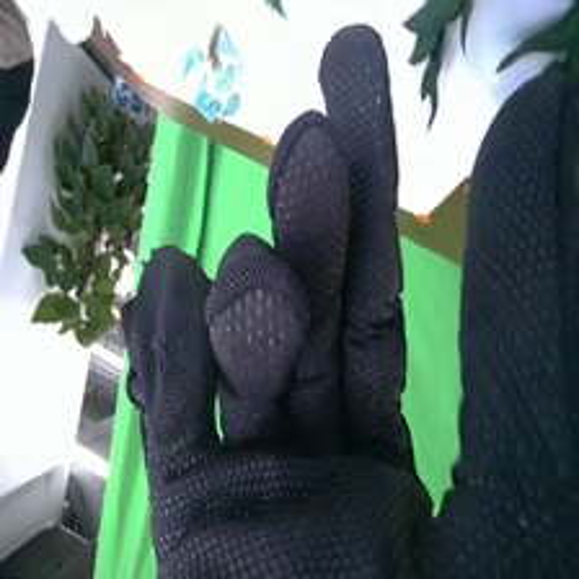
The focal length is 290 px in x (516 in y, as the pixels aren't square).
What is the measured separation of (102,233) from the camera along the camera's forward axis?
2.66 m

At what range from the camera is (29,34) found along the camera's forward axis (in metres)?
1.44

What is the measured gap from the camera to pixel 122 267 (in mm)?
2842

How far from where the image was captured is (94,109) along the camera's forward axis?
2500 mm

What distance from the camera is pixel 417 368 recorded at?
3.712 feet

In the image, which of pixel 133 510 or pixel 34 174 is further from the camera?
pixel 34 174

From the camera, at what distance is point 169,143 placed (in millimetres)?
1252

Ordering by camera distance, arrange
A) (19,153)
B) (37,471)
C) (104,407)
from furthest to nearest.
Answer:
(104,407) > (37,471) > (19,153)

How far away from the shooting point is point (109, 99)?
8.530 ft

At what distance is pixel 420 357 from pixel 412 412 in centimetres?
12.2

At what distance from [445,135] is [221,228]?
1.13 m

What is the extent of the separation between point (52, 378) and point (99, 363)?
1.59m

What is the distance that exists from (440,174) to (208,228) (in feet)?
3.75

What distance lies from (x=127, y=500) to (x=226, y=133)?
128.9 centimetres

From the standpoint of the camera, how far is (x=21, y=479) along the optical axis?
2.75 meters

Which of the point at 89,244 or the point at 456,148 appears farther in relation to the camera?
the point at 89,244

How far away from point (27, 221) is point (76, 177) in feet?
1.31

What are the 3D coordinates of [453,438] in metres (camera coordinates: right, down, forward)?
(0.628, 0.330, 1.129)

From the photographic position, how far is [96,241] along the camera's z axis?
267.6cm

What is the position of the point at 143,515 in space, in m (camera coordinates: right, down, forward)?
(-0.634, 0.547, 1.234)

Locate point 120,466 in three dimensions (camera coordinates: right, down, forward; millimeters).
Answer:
(-742, 435, 1250)

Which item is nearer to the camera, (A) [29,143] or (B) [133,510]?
(B) [133,510]

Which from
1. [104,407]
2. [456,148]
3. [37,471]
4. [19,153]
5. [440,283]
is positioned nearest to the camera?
[456,148]
